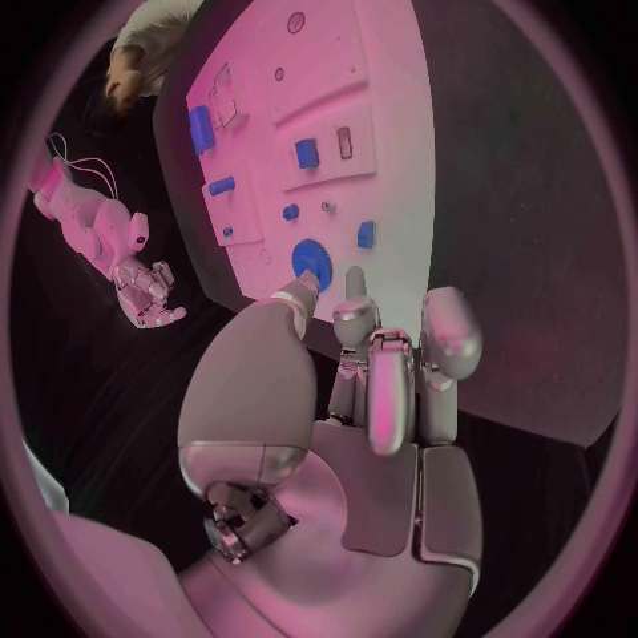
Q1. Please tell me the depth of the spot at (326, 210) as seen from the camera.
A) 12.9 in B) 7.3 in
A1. B) 7.3 in

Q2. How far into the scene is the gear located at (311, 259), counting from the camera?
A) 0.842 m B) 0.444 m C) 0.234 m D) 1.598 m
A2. C) 0.234 m

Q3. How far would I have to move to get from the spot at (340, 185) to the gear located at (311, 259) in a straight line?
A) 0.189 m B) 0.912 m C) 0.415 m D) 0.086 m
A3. D) 0.086 m

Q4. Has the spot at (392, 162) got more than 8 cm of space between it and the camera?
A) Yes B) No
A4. A) Yes

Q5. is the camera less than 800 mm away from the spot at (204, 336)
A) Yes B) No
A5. B) No

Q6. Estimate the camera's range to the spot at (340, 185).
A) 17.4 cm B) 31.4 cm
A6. A) 17.4 cm

